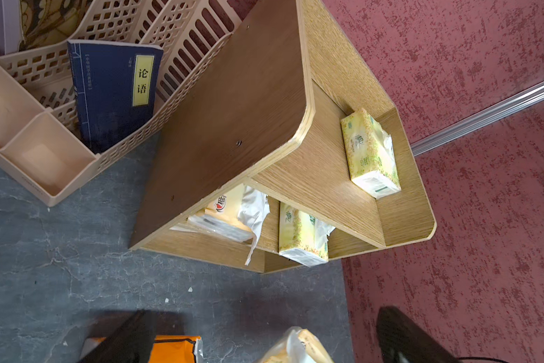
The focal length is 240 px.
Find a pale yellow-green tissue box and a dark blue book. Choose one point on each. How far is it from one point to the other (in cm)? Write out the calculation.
Pale yellow-green tissue box: pixel (372, 166), depth ≈ 36.4 cm
Dark blue book: pixel (115, 69), depth ≈ 36.5 cm
Gap across the image ≈ 42.2 cm
Depth gap = 36.5 − 36.4 = 0.1 cm
Total distance = √(gap across the image² + depth gap²) = √(42.2² + 0.1²) = 42.2 cm
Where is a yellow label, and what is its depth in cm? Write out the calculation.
Position in the image: (143, 60)
Edge pixels: (138, 105), (145, 55)
Apparent span = √((145 − 138)² + (105 − 55)²) = 50 px
True span ≈ 8.8 cm
Depth = focal length × true span / apparent span = 240 × 8.8 / 50 = 42.2 cm
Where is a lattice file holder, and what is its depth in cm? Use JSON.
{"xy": [4, 101], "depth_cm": 34.1}
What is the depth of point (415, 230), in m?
0.376
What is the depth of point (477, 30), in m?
0.546
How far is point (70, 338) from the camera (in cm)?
33.2
